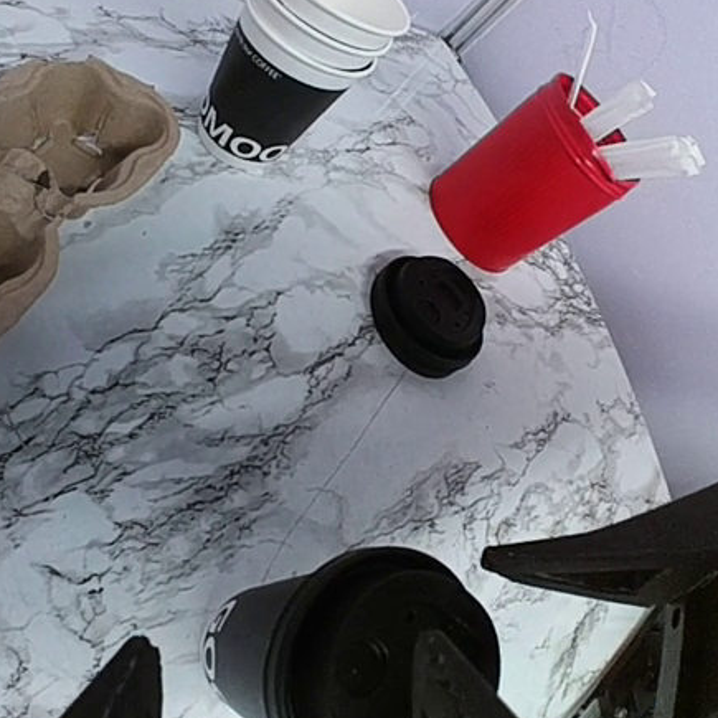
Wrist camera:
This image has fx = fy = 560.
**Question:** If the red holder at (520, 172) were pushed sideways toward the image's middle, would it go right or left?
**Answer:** left

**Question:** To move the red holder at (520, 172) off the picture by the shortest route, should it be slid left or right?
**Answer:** right

